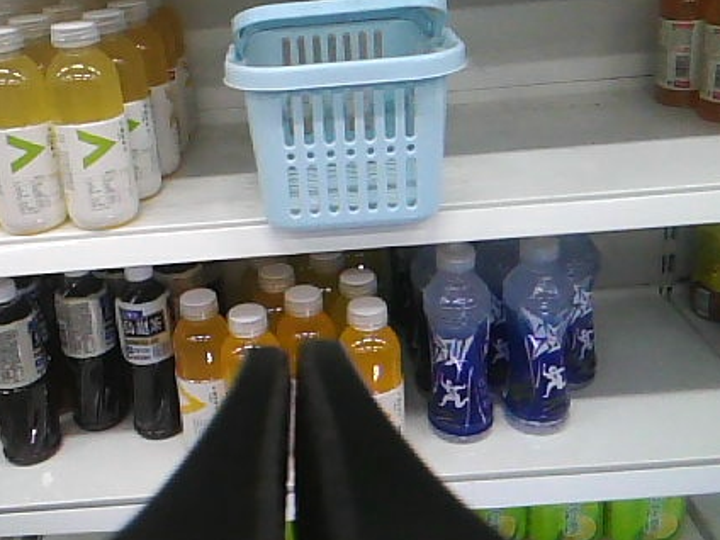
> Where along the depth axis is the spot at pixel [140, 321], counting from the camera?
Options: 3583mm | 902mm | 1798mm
902mm
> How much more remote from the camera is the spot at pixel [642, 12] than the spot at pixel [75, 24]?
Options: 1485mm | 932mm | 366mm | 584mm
366mm
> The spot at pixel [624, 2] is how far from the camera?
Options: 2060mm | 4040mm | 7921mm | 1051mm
1051mm
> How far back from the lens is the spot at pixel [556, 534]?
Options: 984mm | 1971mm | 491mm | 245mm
984mm
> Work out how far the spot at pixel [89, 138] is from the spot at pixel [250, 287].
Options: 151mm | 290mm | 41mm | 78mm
290mm
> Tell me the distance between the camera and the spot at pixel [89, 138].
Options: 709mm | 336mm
709mm
